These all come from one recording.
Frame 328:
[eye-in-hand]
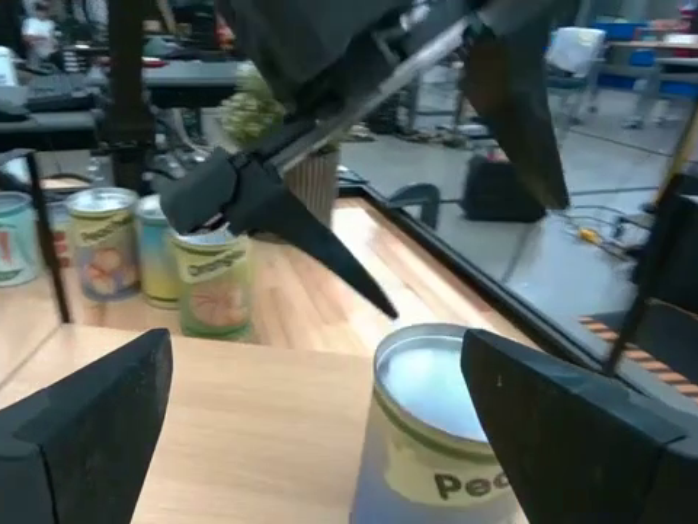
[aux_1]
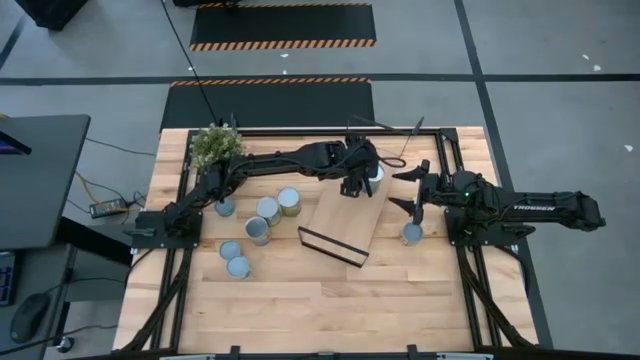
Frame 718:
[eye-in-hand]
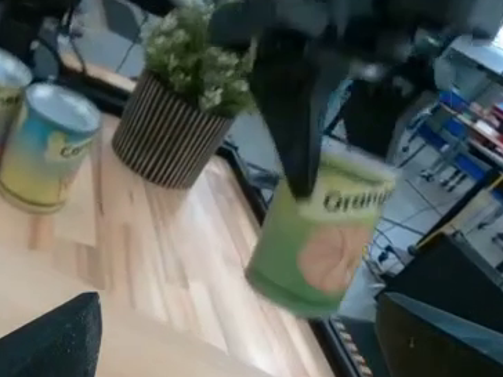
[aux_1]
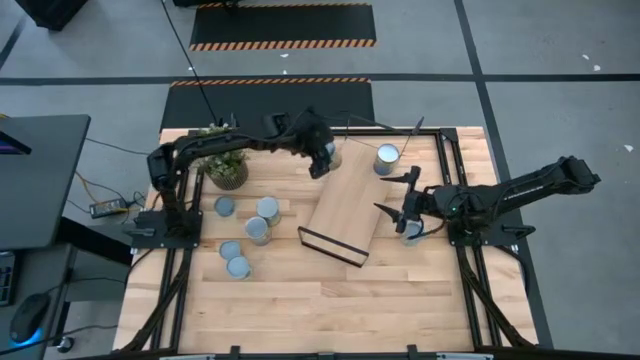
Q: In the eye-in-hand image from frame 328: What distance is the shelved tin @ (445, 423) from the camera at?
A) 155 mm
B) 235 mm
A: A) 155 mm
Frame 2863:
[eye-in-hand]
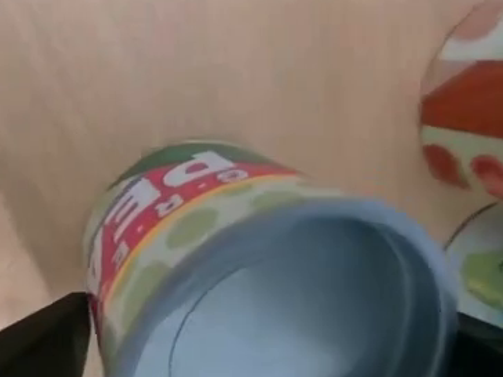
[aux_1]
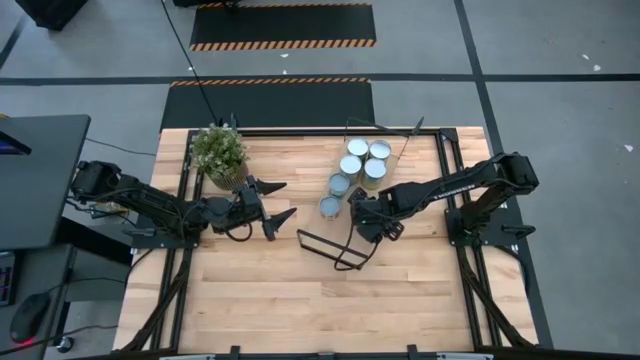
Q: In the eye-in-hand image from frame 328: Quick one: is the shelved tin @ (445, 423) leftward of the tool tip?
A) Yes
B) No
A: B) No
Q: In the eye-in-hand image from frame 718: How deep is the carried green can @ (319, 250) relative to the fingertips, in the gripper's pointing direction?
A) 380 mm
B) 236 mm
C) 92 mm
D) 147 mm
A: D) 147 mm
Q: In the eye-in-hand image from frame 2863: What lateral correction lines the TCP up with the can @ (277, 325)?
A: 5 mm to the right
